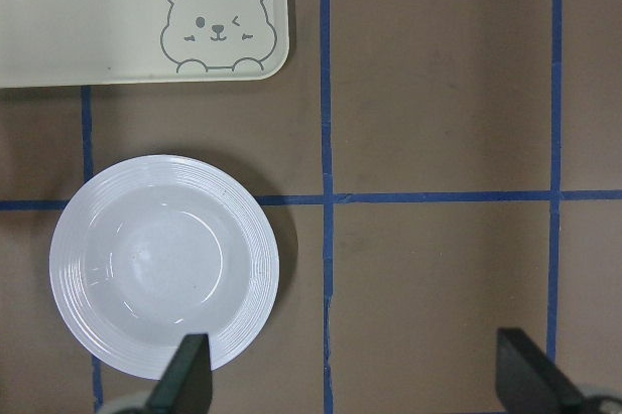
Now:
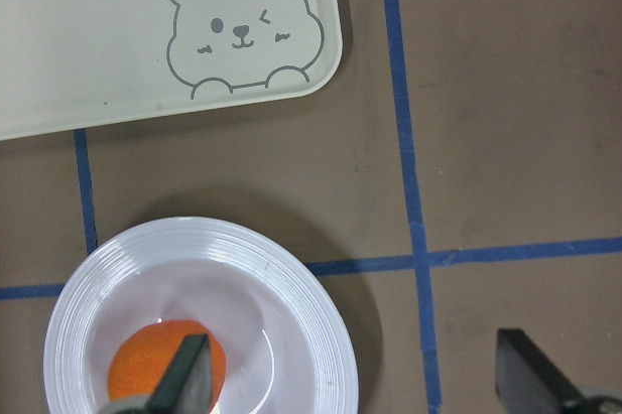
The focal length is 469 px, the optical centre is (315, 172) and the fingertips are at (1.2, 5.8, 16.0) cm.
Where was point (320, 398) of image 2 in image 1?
[252, 283]
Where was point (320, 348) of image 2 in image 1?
[255, 249]
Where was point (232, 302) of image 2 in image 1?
[196, 218]
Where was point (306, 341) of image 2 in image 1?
[247, 245]
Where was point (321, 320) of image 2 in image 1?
[258, 231]
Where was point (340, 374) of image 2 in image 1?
[268, 267]
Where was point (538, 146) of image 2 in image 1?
[410, 130]
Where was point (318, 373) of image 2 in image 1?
[253, 266]
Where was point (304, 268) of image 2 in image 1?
[250, 196]
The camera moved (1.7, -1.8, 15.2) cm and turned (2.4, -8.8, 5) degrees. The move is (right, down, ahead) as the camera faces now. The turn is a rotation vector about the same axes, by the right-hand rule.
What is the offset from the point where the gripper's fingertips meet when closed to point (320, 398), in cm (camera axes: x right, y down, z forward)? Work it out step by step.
Same point in image 1: (252, 283)
Lens distortion: small
Without the rotation = (252, 283) rotated by (-2.4, 8.8, -5) degrees = (335, 305)
Shift in y = 305 − 398 = -93 px
Pixels from centre = 305 − 172 = 133 px
Depth = (focal length × move down − pixels from centre × move ahead) / shift = (469 × (-1.8) − 133 × 15.2) / (-93) = (-844.2 − 2021.6) / (-93) = -2865.8 / (-93) = 30.8 cm
Right of the camera = (x − centre x) × depth / focal length = (320 − 315) × 30.8 / 469 = 0.3 cm
Down from the camera = (y − centre y) × depth / focal length = (398 − 172) × 30.8 / 469 = 14.8 cm
From the fingertips = (right, down, depth) − fingertips = (0.3, 14.8, 30.8) − (1.2, 5.8, 16.0) = (-0.9, 9.0, 14.8) cm
Between the fingers? no
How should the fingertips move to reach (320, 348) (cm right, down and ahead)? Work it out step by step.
Same point in image 1: (255, 249)
Lens distortion: small
Without the rotation = (255, 249) rotated by (-2.4, 8.8, -5) degrees = (335, 271)
Shift in y = 271 − 348 = -77 px
Pixels from centre = 271 − 172 = 99 px
Depth = (focal length × move down − pixels from centre × move ahead) / shift = (469 × (-1.8) − 99 × 15.2) / (-77) = (-844.2 − 1504.8) / (-77) = -2349 / (-77) = 30.5 cm
Right of the camera = (x − centre x) × depth / focal length = (320 − 315) × 30.5 / 469 = 0.3 cm
Down from the camera = (y − centre y) × depth / focal length = (348 − 172) × 30.5 / 469 = 11.4 cm
From the fingertips = (right, down, depth) − fingertips = (0.3, 11.4, 30.5) − (1.2, 5.8, 16.0) = (-0.9, 5.6, 14.5) cm
Between the fingers? no
